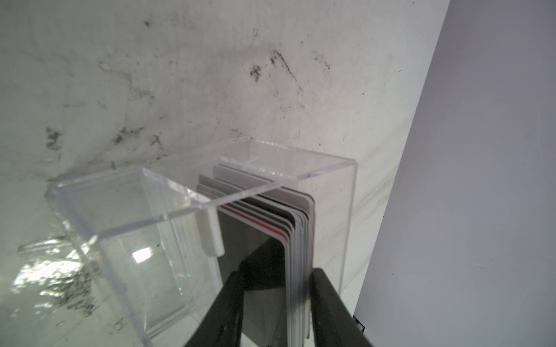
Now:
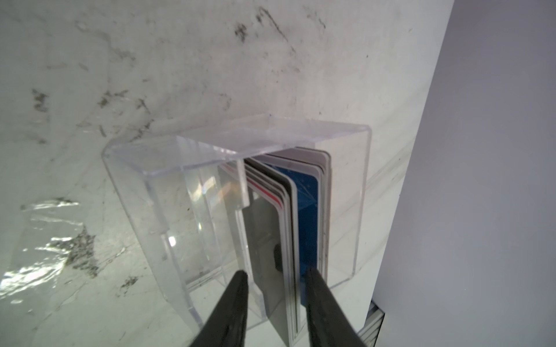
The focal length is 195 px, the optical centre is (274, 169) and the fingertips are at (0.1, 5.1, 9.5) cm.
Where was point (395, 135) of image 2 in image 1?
[382, 162]
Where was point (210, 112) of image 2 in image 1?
[220, 146]
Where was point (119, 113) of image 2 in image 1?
[132, 149]
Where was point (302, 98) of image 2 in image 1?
[305, 131]
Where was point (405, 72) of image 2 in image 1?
[394, 107]
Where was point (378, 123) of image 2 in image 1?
[368, 152]
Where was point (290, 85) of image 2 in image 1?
[296, 120]
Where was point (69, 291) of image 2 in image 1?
[60, 333]
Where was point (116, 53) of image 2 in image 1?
[136, 92]
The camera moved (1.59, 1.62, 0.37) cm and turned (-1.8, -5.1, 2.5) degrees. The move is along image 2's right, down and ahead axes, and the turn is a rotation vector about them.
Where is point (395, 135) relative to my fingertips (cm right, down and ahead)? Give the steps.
Same point in image 1: (382, 162)
Lens distortion: small, but non-square pixels can throw off triangulation
Estimated depth ≈ 23.7 cm
Right of the camera ≈ 14.7 cm
Down from the camera ≈ -3.9 cm
Offset = (right, down, depth) - fingertips = (14.7, -3.9, 23.7) - (0.1, 5.1, 9.5) = (14.6, -9.0, 14.2) cm
Between the fingers? no
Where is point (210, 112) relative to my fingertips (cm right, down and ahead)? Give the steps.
Same point in image 1: (220, 146)
Lens distortion: small
Without the rotation = (220, 146) rotated by (1.8, 5.1, -2.5) degrees = (237, 142)
Parallax in y = 142 - 112 = 30 px
Pixels from centre = 142 - 169 = -27 px
Depth = (focal length * move down - pixels from centre * move ahead) / parallax = (195 * 1.62 - (-27) * 0.37) / 30 = (315.9 - (-9.99)) / 30 = 325.89 / 30 = 10.9 cm
Right of the camera ≈ -3.6 cm
Down from the camera ≈ -3.0 cm
Offset = (right, down, depth) - fingertips = (-3.6, -3.0, 10.9) - (0.1, 5.1, 9.5) = (-3.7, -8.1, 1.4) cm
Between the fingers? no
